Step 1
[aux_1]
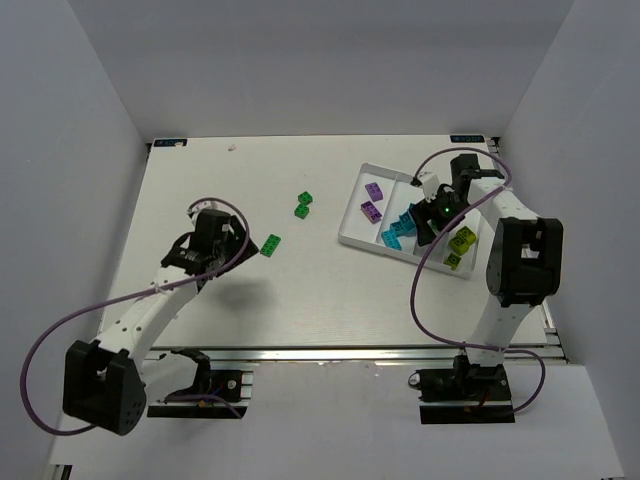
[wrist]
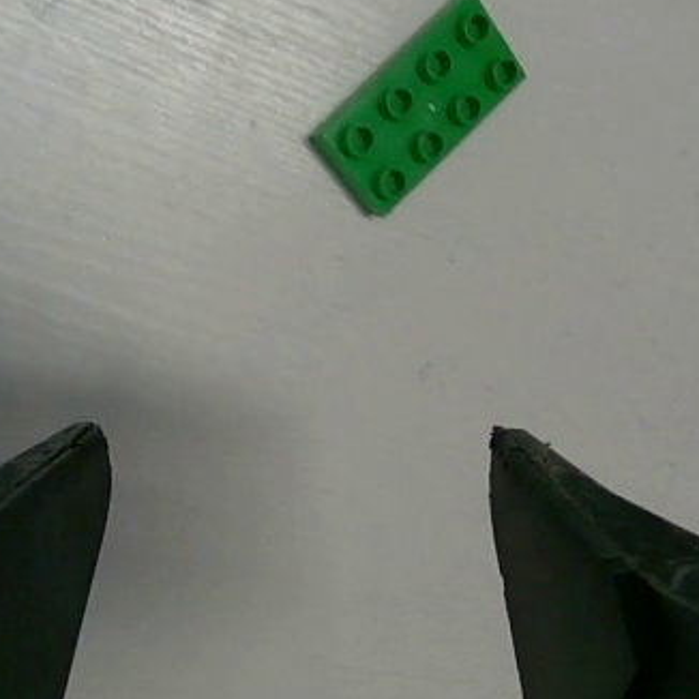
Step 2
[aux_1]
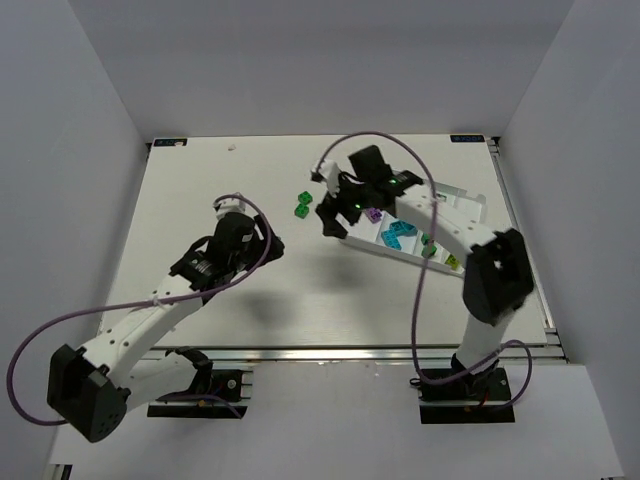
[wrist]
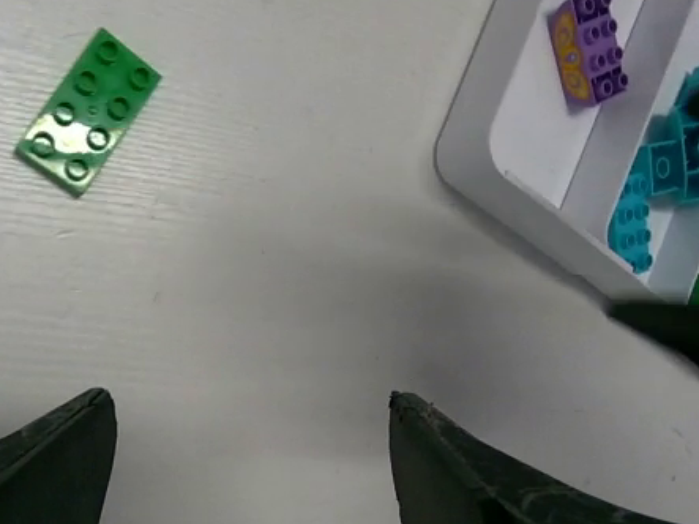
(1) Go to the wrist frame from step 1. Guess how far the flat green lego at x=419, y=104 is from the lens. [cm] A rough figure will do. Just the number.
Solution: 24
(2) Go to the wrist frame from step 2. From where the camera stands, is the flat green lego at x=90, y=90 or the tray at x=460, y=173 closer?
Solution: flat green lego
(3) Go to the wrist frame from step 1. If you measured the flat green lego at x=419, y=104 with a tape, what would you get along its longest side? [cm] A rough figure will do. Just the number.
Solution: 6
